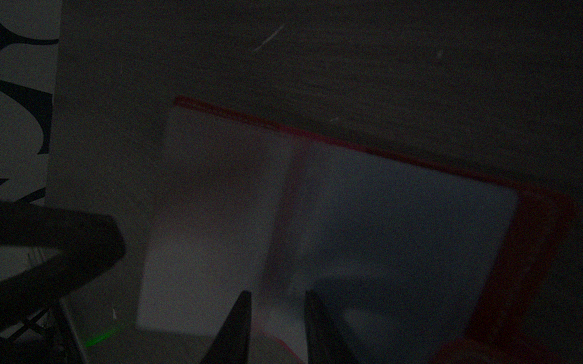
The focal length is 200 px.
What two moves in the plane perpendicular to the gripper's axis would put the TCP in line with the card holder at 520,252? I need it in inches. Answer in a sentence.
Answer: I'd say 3.0 inches to the right and 1.6 inches up.
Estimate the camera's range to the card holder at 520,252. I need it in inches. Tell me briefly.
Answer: About 2.5 inches.
